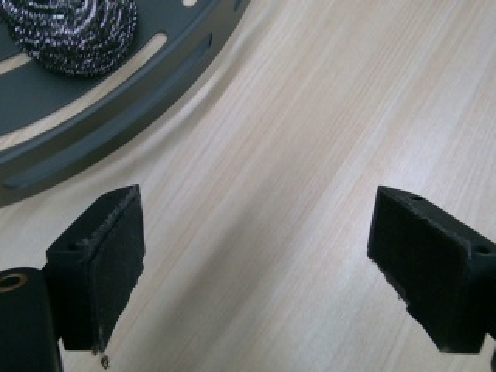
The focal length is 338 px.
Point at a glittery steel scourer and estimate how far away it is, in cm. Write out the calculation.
Pixel: (70, 36)
Opposite edges: (13, 38), (132, 38)
Size in pixels = 132 - 13 = 119 px
True size ≈ 5.2 cm
Distance = focal length · true size / size in pixels = 338 · 5.2 / 119 = 14.8 cm
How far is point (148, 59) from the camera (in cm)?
17.9
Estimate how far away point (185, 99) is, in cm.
17.5
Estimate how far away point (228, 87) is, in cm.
17.8
